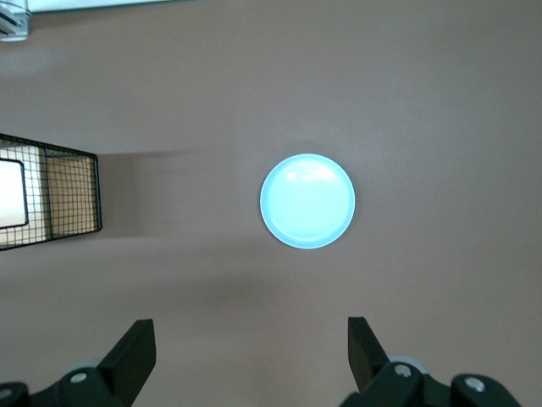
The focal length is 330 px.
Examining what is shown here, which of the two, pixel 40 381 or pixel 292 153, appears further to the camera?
pixel 40 381

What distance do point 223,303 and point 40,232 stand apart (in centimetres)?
34.5

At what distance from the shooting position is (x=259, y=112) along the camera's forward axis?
647 mm

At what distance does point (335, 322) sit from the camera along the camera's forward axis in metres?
0.659

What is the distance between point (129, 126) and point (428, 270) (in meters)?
0.664

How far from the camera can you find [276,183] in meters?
0.651

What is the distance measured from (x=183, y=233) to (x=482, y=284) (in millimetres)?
604

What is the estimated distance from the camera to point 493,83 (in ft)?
2.043

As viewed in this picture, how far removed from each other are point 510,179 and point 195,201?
619mm

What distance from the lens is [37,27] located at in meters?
0.661

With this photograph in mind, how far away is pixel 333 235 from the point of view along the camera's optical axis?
64.3 centimetres

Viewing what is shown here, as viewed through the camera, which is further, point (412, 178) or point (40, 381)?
point (40, 381)

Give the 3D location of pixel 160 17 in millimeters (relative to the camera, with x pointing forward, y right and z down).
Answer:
(647, -225, -373)

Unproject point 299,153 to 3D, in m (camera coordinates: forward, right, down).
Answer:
(0.648, 0.052, -0.100)

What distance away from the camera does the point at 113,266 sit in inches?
26.58

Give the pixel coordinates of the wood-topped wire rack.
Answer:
(50, 191)

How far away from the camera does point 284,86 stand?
64.2 cm
